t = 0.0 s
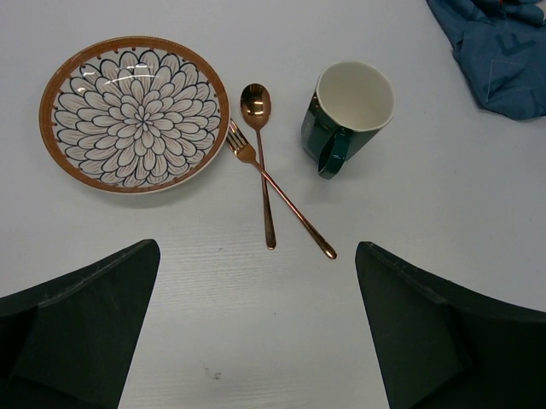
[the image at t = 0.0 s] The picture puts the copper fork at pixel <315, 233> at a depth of 39.0 centimeters.
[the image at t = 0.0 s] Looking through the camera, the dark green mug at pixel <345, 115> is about 34.1 centimeters away.
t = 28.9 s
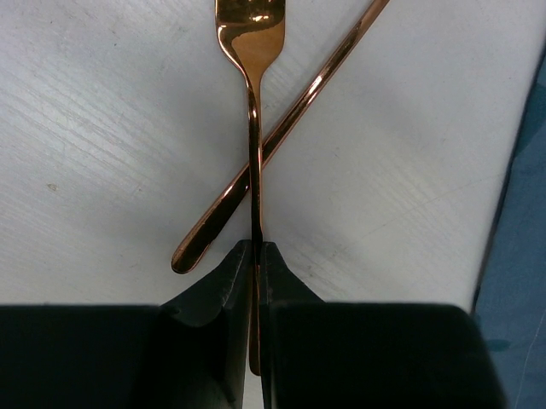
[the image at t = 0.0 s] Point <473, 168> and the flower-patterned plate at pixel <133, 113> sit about 44.9 centimeters from each other.
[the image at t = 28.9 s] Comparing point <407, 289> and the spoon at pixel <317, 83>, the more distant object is point <407, 289>.
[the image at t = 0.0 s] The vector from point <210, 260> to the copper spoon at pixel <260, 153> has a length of 14.3 centimeters.
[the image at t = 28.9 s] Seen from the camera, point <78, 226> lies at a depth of 13.2 centimeters.
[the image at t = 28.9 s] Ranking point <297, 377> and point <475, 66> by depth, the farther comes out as point <475, 66>.
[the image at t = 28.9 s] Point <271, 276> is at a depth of 9.9 centimeters.
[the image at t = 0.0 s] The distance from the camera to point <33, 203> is 35.8 centimeters.
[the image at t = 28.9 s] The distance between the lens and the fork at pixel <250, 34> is 11.2 centimeters.
